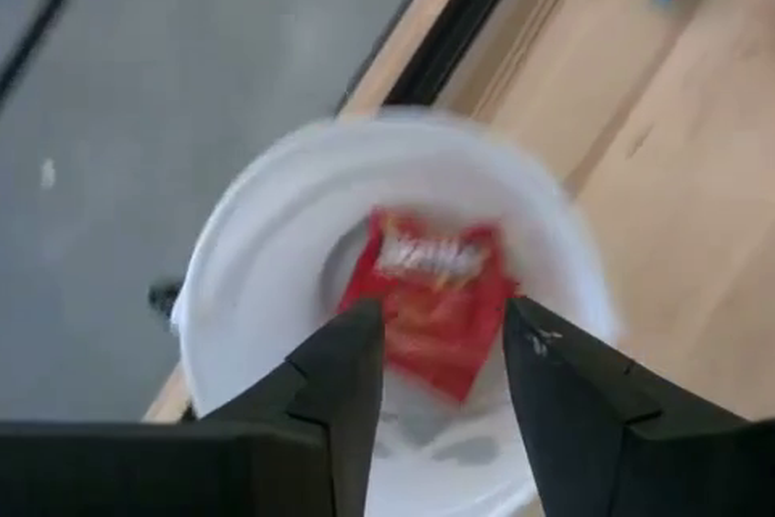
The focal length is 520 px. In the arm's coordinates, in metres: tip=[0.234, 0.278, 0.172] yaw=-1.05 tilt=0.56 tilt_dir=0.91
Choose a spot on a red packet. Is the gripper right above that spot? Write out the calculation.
Red packet: pixel (442, 285)
Where the gripper would land: (498, 319)
Gap right in the picture ~ -0.022 m
Gap up in the picture ~ 0.015 m
Picture right, in the arm's axes = (cos(yaw), sin(yaw)) = (cos(-1.05), sin(-1.05)) = (0.498, -0.867)
Picture up, in the arm's axes = (-sin(yaw), cos(yaw)) = (0.867, 0.498)
Move = gap right * picture right + gap up * picture up = -0.022 * (0.498, -0.867) + 0.015 * (0.867, 0.498) = (0.002, 0.027) m
Goal = tip + move = (0.234, 0.278) + (0.002, 0.027) = (0.236, 0.305) m
Length of the move = sqrt(0.002**2 + 0.027**2) = 0.027 m
Lined up (within 0.02 m)? 0.027 >= 0.02, so no
